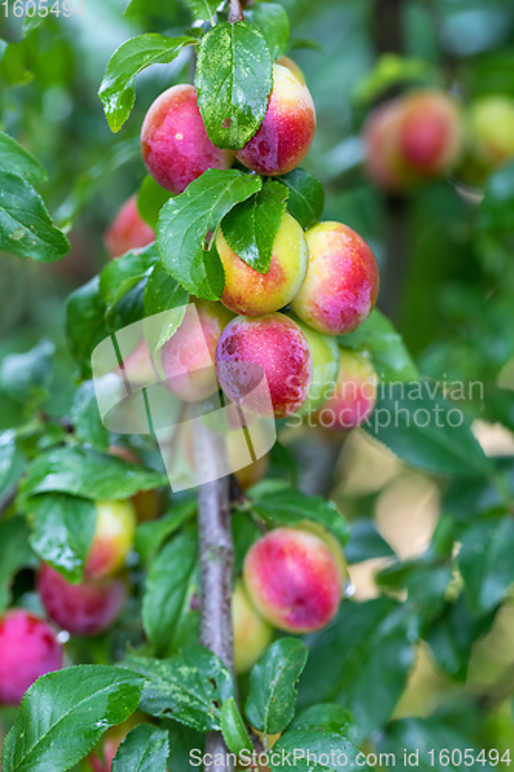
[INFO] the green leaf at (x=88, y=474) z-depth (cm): 46
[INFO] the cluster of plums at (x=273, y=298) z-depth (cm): 38
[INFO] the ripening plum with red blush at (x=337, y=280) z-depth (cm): 39
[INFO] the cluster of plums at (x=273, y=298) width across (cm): 8
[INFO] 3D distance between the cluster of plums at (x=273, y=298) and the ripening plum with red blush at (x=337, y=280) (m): 0.02
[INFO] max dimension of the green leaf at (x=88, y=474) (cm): 5
